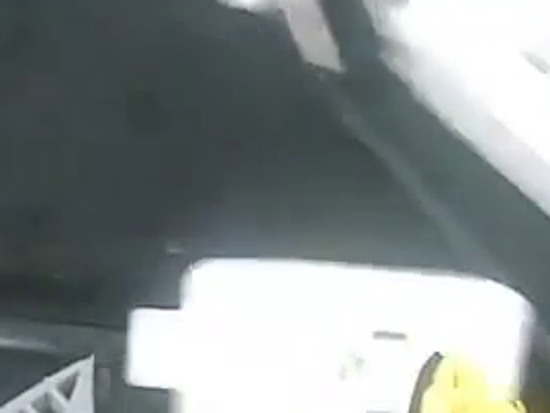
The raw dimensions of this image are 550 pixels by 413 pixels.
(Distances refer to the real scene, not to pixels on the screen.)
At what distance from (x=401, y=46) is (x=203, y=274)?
4.8cm

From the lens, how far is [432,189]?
159 mm

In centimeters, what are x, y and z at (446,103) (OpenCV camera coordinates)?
(2.7, -1.6, 15.3)

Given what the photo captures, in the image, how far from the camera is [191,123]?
15.2cm

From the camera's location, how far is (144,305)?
0.150 meters

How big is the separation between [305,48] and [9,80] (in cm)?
4.8

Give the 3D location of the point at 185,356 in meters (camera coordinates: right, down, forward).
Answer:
(-0.014, 0.023, 0.144)

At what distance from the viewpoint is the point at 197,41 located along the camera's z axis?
0.152 meters

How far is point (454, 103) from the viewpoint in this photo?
0.151m

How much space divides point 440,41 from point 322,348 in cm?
4.9

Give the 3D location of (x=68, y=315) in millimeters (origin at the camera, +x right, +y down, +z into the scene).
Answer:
(-33, 18, 148)

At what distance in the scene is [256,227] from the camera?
153 mm

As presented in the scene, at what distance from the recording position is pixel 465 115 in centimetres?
15.2

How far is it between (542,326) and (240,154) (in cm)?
5.9

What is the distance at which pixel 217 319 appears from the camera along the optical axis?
0.141 meters

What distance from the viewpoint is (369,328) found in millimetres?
141

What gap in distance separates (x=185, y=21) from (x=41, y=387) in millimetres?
67
